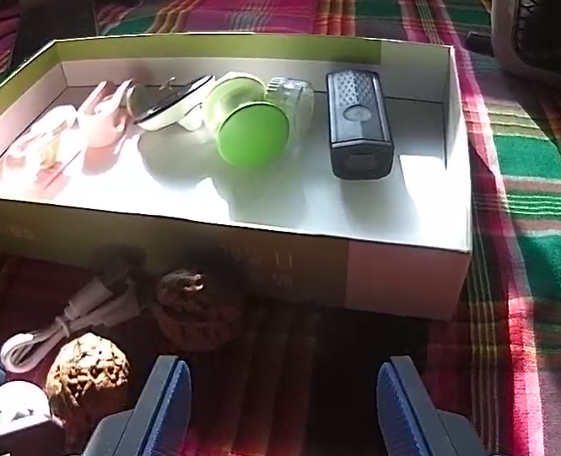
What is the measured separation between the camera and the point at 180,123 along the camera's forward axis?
259 millimetres

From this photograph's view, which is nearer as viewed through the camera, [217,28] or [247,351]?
[247,351]

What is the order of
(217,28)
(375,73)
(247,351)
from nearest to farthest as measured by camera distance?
(247,351), (375,73), (217,28)

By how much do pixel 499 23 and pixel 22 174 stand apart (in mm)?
275

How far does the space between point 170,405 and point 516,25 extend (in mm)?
274

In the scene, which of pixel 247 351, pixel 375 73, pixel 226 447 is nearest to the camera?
pixel 226 447

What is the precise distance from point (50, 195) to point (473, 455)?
21.9 centimetres

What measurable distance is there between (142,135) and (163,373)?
18.1 centimetres

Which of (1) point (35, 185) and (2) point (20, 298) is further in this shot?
(1) point (35, 185)

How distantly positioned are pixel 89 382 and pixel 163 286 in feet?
0.125

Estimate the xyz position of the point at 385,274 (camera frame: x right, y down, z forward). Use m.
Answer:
(0.033, 0.014, 0.160)

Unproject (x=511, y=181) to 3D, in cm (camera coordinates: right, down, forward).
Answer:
(10.7, -2.2, 22.4)

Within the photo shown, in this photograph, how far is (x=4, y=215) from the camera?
18.5cm

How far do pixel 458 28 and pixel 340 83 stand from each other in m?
0.173

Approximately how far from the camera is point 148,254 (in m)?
0.179

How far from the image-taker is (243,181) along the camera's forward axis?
231 mm

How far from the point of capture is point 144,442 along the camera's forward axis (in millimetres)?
86

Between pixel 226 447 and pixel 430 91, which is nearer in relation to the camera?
pixel 226 447

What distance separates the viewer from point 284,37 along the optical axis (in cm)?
26.3

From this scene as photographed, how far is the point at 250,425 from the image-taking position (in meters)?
0.151

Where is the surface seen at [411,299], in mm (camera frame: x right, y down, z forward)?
(43, 24, 166)

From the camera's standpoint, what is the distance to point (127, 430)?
0.089 m

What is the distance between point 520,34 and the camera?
264mm
